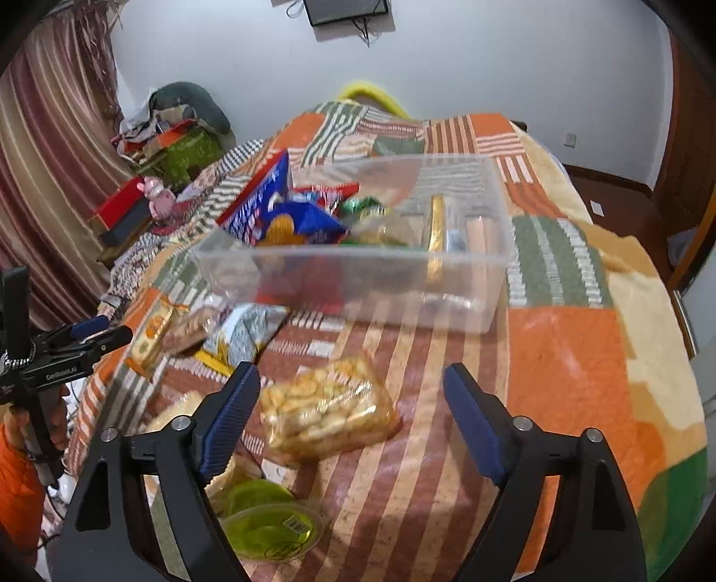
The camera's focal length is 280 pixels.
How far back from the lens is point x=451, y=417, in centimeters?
14.6 cm
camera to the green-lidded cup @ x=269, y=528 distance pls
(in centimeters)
9.5 cm
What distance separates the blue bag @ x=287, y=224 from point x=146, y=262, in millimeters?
785 mm
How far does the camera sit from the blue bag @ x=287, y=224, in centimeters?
18.3 cm
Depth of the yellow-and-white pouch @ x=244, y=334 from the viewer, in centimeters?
20.7 cm
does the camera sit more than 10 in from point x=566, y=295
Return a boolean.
false
